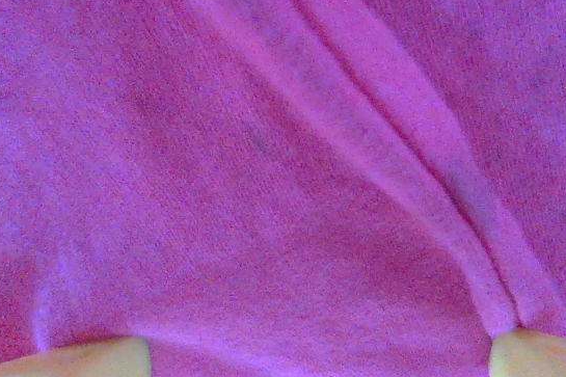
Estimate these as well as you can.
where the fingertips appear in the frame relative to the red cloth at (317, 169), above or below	Below.
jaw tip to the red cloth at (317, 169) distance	4.5 cm.
